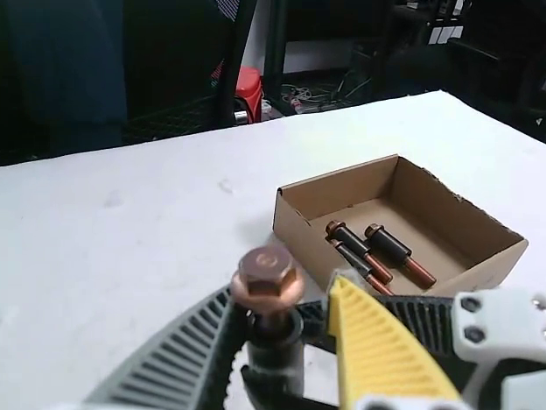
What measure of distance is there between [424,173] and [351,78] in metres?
2.15

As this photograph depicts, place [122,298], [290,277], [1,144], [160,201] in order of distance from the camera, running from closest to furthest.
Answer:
[290,277] < [122,298] < [160,201] < [1,144]

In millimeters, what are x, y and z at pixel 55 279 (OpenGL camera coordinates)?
(-204, -69, -373)

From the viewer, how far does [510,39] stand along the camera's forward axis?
1.46 metres

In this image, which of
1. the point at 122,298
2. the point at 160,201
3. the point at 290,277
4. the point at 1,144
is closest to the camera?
the point at 290,277

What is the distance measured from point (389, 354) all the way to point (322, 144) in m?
0.56

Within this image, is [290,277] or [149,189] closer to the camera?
[290,277]

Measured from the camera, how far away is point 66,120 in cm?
62.0

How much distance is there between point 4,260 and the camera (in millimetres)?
389

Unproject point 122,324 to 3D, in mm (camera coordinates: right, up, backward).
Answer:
(-128, -101, -336)

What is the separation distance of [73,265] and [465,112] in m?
0.76

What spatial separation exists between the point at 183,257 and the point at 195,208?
85 millimetres

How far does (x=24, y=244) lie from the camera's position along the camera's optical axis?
0.41 metres

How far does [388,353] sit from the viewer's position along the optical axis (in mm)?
93

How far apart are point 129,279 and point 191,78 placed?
0.53 meters

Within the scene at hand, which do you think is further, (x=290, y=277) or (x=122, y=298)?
(x=122, y=298)

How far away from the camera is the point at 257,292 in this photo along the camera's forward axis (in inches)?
4.50

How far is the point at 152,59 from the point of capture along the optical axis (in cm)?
70.4

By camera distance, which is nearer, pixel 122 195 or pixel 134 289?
pixel 134 289

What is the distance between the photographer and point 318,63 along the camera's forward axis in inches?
103.11

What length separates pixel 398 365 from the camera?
8.9cm

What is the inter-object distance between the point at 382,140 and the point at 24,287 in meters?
0.56

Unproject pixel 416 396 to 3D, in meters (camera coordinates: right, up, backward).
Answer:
(0.029, -0.038, -0.079)
